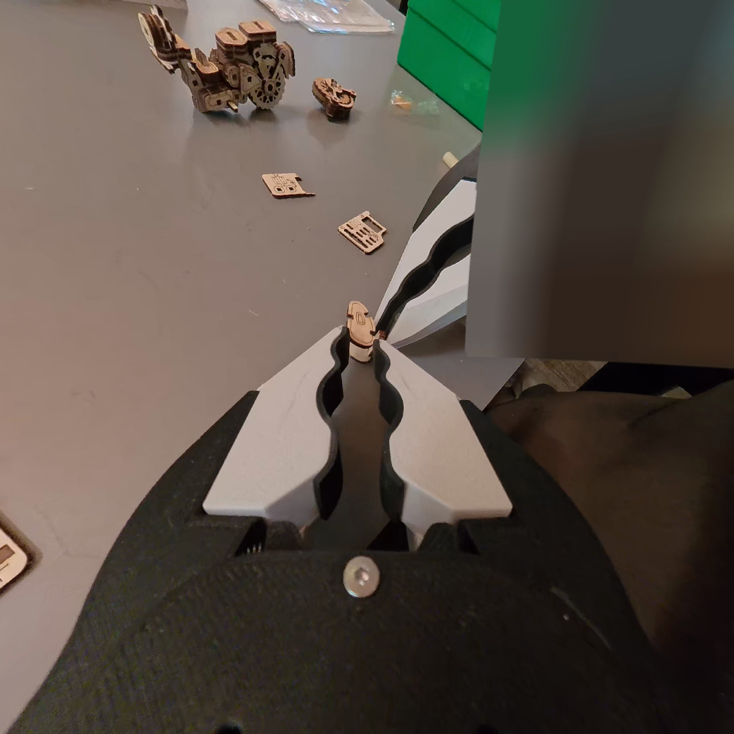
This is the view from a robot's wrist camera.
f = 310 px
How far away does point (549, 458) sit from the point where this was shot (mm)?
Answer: About 173 mm.
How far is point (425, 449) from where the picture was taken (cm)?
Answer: Approximately 7.8 cm.
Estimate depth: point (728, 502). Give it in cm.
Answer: Estimated at 12.3 cm.
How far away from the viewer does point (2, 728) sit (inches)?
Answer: About 3.2 in.
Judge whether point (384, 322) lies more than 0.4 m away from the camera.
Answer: Nope
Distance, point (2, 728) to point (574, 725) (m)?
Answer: Looks like 0.140 m.
